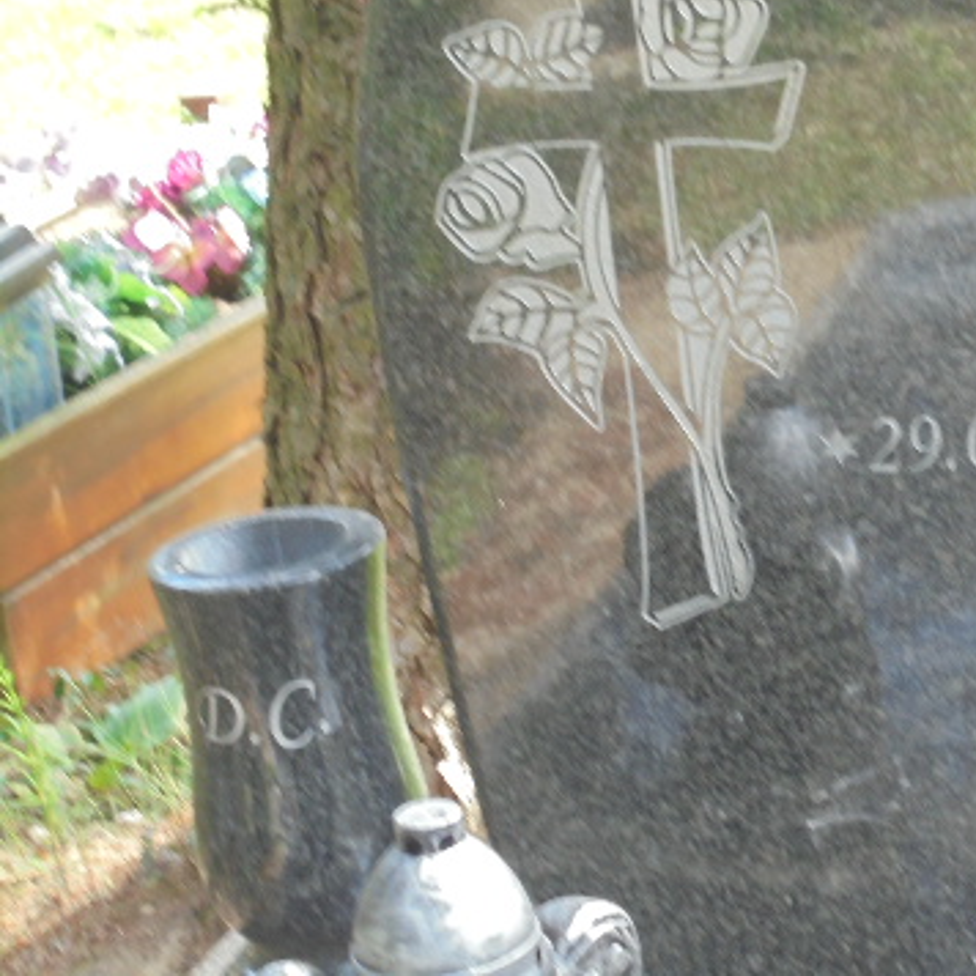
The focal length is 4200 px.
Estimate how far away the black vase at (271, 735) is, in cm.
249.7
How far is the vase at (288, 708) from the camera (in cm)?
249.7
